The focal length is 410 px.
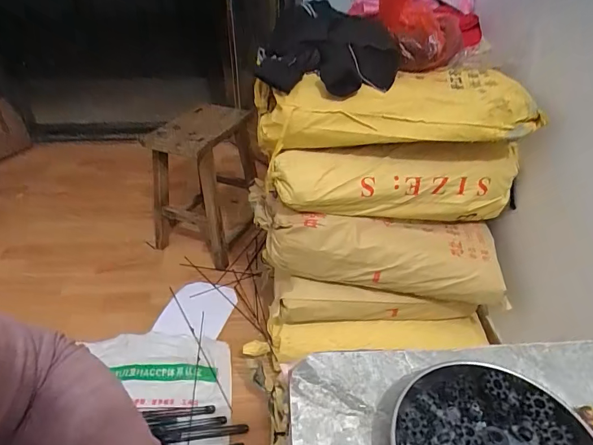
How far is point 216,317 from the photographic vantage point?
4.725 ft

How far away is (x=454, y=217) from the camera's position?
108.3 cm

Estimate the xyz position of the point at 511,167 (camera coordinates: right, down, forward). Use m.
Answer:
(0.555, -0.142, 1.057)

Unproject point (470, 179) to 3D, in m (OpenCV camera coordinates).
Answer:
(0.429, -0.105, 1.010)

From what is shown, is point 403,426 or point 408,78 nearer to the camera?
point 403,426

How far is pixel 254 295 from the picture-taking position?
1552 millimetres

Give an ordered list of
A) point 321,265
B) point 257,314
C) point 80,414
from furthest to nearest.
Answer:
point 257,314 > point 321,265 > point 80,414

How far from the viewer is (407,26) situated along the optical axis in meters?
0.975

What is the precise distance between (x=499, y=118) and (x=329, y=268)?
1.745 feet

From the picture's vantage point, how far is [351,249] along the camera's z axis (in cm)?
102.3

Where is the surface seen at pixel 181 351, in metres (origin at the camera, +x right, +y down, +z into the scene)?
(-0.369, 0.414, 1.313)

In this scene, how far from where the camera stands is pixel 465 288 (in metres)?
1.037

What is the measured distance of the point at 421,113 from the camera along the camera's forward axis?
91.3cm

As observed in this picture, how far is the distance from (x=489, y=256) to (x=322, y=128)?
21.65 inches

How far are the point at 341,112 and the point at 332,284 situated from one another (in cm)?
45.8

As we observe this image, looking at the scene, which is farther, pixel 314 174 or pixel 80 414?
pixel 314 174

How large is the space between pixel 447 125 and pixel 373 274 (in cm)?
40.1

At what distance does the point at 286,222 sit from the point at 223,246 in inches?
28.65

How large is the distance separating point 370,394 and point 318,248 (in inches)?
27.22

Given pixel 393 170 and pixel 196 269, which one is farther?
pixel 196 269

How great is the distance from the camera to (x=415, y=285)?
1056 millimetres

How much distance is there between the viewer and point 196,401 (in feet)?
3.823

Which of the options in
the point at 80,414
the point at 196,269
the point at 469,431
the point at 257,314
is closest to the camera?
the point at 80,414
